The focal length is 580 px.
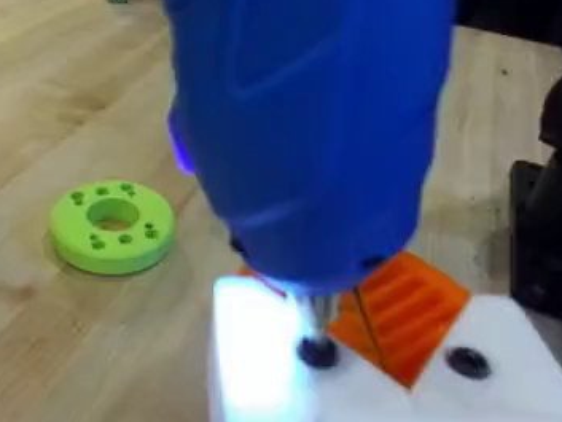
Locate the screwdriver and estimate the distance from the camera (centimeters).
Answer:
(304, 89), 8.2 centimeters

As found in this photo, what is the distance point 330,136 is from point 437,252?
406mm

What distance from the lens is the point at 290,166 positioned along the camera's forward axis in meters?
0.090

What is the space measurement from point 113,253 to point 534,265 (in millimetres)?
306

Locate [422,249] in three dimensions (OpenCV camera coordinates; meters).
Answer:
(0.108, 0.029, 0.473)

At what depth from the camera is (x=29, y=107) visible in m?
0.536

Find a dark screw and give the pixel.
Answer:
(317, 351)

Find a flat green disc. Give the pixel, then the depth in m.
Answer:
(110,225), 0.413 m

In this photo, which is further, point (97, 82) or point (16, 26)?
point (16, 26)

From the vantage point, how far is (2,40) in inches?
25.24

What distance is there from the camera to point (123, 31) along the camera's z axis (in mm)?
716

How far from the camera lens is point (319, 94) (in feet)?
0.269

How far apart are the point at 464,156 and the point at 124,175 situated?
0.334 metres

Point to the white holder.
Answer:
(513, 390)

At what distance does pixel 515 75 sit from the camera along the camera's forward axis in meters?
0.802

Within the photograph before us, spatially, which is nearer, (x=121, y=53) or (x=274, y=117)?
(x=274, y=117)

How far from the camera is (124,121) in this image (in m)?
0.545

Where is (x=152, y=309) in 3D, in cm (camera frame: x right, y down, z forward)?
(-8.3, 6.4, 36.7)

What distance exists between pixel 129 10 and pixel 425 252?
1.777ft

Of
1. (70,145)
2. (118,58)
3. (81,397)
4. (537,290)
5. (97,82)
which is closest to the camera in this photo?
(81,397)

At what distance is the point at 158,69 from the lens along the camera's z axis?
25.41 inches
